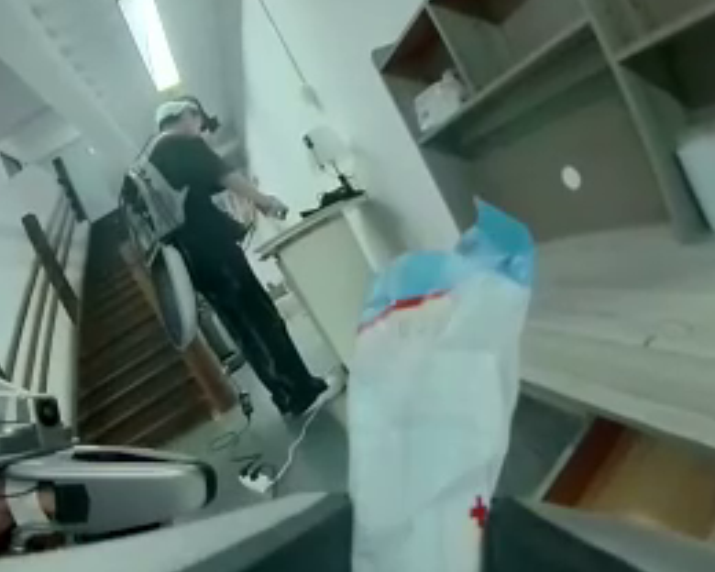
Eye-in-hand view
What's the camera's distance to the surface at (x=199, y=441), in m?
2.361
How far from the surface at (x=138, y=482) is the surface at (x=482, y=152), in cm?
101.7
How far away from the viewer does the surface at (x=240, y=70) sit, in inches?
120.0
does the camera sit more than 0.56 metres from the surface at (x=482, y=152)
Yes.
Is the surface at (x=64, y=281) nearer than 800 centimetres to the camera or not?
Yes.
